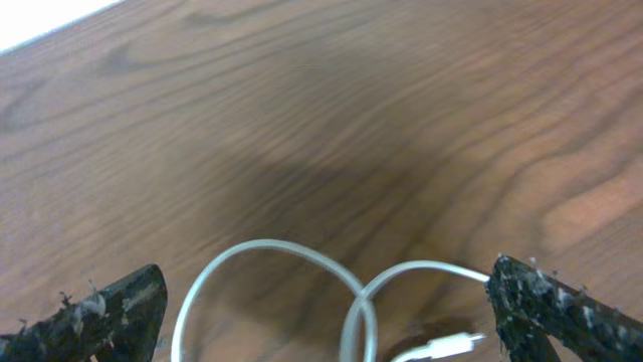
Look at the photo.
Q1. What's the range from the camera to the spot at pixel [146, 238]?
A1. roughly 193 mm

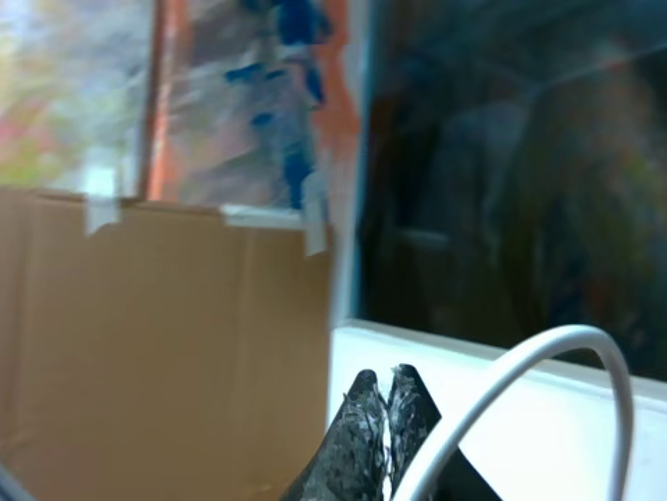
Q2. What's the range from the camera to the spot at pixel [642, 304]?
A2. roughly 551 mm

